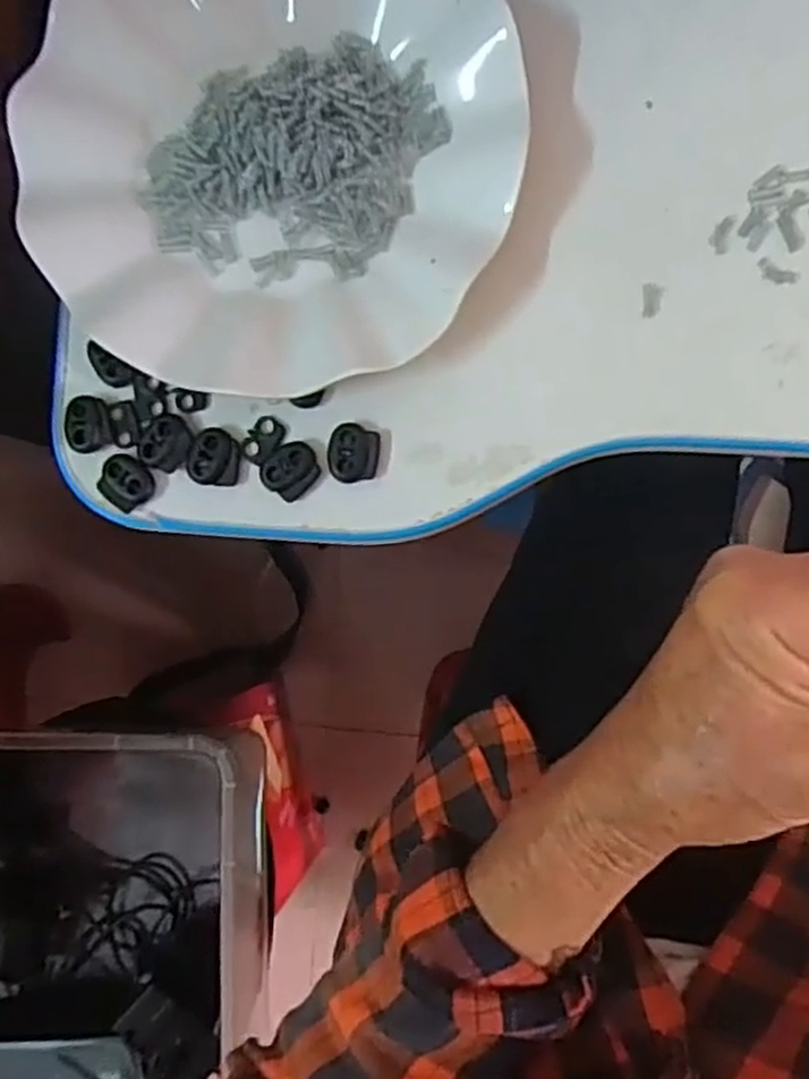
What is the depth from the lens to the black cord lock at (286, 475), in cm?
31.5
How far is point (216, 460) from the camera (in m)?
0.32
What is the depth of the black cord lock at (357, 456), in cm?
31.0
